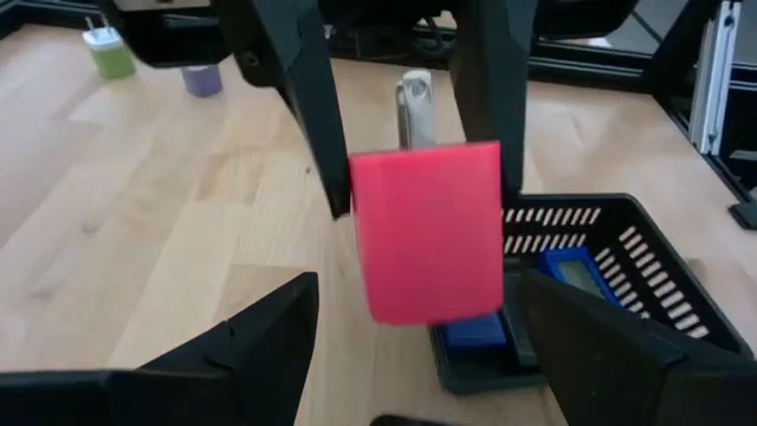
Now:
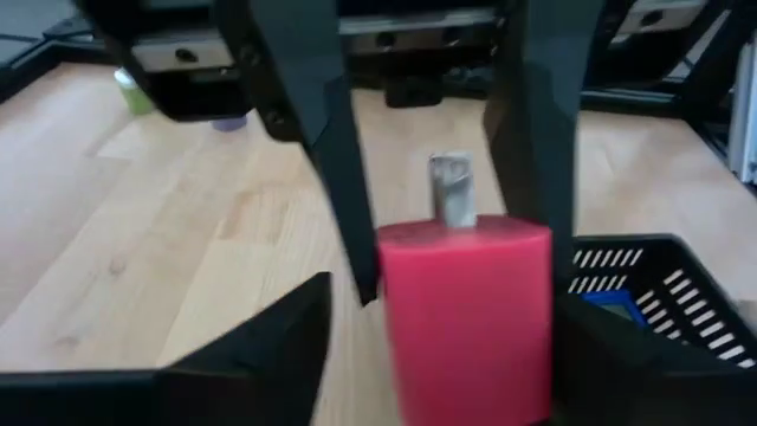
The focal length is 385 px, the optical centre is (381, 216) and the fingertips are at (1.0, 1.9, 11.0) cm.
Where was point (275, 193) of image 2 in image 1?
[250, 156]
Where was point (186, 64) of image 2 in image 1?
[161, 4]
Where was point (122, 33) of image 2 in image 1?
out of view
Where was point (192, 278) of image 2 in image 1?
[167, 237]
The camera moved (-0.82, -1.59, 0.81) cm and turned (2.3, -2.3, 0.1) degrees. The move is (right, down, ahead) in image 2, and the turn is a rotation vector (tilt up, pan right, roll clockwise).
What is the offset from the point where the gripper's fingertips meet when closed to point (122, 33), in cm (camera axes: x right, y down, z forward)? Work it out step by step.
Match in image 1: out of view, so can't triangulate
Estimated depth ≈ 10.7 cm
Right of the camera ≈ -7.3 cm
Down from the camera ≈ -5.2 cm
Offset = (right, down, depth) - fingertips = (-7.3, -5.2, 10.7) - (1.0, 1.9, 11.0) = (-8.3, -7.1, -0.3) cm
Between the fingers? no
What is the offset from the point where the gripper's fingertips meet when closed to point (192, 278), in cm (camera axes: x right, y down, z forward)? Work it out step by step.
Match in image 1: (167, 237)
Lens distortion: small
With the camera's turn undone = (167, 237) rotated by (-2.3, 2.3, -0.1) degrees = (186, 252)
Disparity in y = 252 - 278 = -26 px
Pixels from centre = 252 - 216 = 36 px
Depth = (focal length * move down - pixels from centre * move ahead) / disparity = (385 * (-1.59) - 36 * 0.81) / (-26) = (-612.15 - 29.16) / (-26) = -641.31 / (-26) = 24.7 cm
Right of the camera ≈ -12.3 cm
Down from the camera ≈ 4.0 cm
Offset = (right, down, depth) - fingertips = (-12.3, 4.0, 24.7) - (1.0, 1.9, 11.0) = (-13.3, 2.1, 13.7) cm
Between the fingers? no
